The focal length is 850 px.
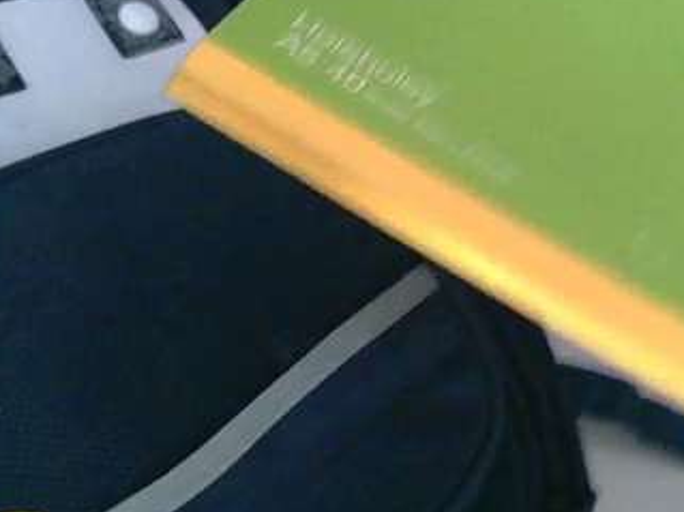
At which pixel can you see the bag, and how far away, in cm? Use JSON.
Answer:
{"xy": [138, 375], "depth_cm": 22.4}

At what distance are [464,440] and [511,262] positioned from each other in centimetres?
12.4

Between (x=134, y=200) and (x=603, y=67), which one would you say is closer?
(x=603, y=67)

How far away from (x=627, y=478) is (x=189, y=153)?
0.727 feet

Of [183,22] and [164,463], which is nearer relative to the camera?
[164,463]

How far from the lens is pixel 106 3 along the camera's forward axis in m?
0.30

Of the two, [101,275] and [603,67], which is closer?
[603,67]

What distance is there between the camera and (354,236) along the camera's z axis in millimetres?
273

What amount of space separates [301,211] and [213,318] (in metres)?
0.05

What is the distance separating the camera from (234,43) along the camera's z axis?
0.14m

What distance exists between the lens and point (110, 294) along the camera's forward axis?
0.774 ft

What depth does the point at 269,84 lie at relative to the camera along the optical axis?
0.14m

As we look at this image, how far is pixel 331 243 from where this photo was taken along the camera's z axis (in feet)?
0.88

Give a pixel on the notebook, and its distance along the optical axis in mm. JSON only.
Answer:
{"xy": [672, 159], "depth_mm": 157}

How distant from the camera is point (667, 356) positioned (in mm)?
134

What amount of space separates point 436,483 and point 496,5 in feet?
0.44

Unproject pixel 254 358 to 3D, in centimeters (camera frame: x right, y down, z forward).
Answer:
(-2.4, 2.9, 23.9)

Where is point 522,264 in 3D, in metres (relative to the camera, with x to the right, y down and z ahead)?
(0.030, 0.001, 0.137)

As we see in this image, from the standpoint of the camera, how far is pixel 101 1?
11.67 inches
